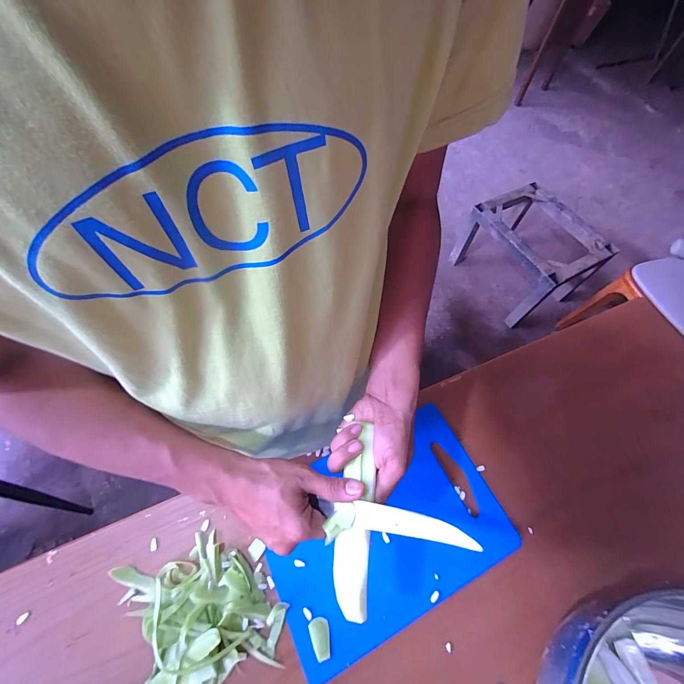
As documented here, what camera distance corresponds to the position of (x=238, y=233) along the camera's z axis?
0.627 ft

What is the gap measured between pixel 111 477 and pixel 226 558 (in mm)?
1046

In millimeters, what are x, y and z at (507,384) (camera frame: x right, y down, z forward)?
(309, 79, 610)

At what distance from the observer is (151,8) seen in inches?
4.62

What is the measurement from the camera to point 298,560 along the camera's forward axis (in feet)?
1.509

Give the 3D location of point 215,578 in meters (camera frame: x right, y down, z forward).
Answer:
(-0.168, 0.314, 0.433)

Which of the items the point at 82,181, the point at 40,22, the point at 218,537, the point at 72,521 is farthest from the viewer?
the point at 72,521

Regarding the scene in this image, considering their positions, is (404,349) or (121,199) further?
(404,349)

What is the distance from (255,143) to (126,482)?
1.389 meters

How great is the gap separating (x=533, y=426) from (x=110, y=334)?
629 mm

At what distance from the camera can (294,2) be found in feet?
0.426

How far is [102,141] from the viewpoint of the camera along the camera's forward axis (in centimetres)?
13.4

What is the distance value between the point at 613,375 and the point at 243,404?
0.698m

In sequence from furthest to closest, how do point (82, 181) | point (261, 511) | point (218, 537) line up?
point (218, 537)
point (261, 511)
point (82, 181)

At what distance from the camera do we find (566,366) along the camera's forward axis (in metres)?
0.637

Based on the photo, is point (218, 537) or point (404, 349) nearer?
point (404, 349)

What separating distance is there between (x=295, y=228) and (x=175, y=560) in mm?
494

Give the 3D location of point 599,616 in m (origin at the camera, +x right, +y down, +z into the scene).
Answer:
(0.263, 0.281, 0.335)

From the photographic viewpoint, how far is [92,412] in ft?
0.986

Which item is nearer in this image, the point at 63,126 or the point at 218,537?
the point at 63,126

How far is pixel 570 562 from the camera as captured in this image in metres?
0.469

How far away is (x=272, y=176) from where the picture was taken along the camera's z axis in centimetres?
16.9

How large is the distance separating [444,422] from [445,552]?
18.9cm
